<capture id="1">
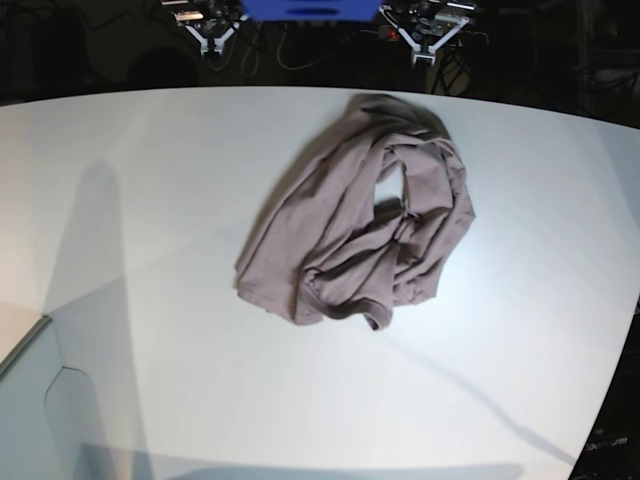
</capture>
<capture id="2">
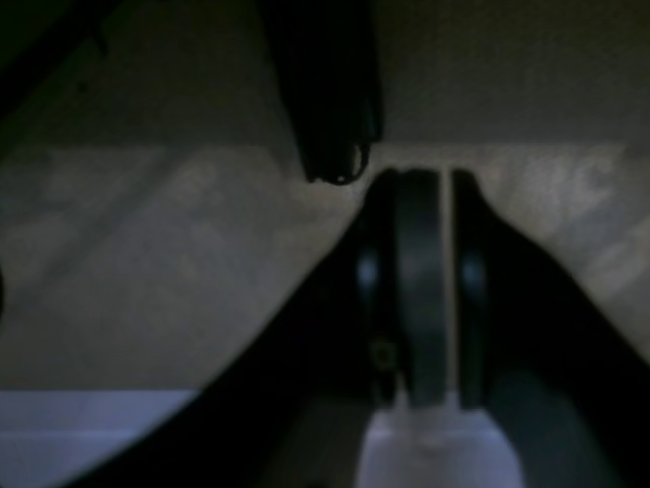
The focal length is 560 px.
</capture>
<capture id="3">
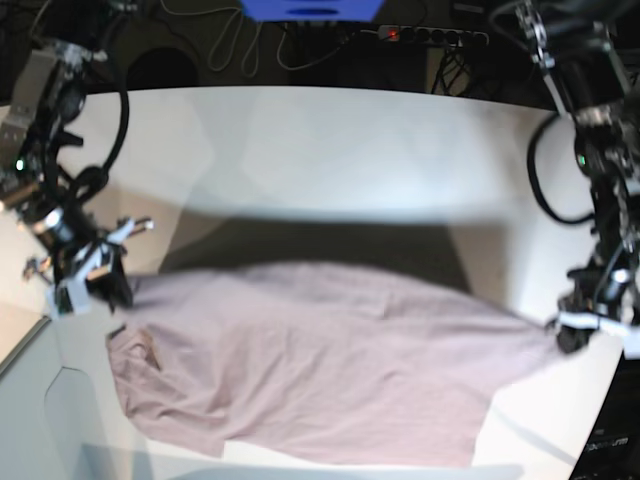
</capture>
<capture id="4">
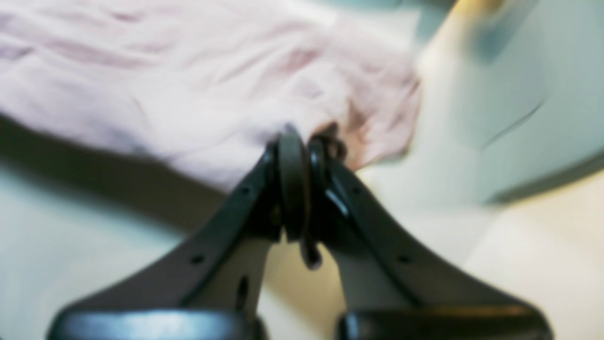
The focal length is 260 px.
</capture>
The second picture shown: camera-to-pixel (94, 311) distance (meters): 1.069
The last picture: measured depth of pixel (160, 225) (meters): 0.263
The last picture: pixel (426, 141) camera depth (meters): 0.383
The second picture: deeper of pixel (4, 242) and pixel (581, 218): pixel (4, 242)
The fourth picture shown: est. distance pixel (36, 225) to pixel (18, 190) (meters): 0.040
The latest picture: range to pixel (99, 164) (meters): 0.269
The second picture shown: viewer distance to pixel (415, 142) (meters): 0.732
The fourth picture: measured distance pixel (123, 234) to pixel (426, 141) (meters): 0.400
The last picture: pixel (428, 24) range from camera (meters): 0.494
